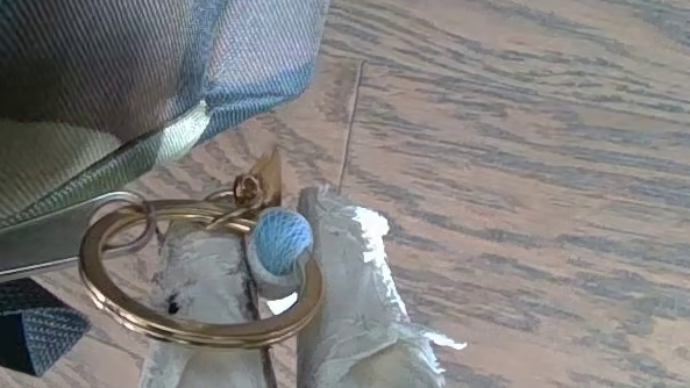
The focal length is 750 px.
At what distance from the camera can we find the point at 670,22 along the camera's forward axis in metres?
0.209

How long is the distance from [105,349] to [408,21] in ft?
0.580

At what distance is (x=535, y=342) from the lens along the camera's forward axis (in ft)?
0.789

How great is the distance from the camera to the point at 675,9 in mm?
208

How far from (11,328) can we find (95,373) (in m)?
0.064

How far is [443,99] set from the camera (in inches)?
9.08

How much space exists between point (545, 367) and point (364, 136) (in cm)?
9.0

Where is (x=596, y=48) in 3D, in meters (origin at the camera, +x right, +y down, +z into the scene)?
(0.064, -0.038, 0.216)

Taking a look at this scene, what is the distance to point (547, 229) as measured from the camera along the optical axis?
0.231m

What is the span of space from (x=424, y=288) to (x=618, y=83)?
8.1 cm

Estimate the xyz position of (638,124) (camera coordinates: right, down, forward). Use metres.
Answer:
(0.075, -0.018, 0.217)

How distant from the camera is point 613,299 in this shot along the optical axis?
23.1 centimetres

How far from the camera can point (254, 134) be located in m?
0.252

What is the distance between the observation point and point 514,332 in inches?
9.53

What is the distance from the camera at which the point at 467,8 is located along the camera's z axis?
0.222m

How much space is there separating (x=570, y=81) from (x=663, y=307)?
6.9 cm

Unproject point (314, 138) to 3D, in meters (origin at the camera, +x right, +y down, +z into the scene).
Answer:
(-0.011, -0.017, 0.246)

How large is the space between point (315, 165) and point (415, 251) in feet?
0.138
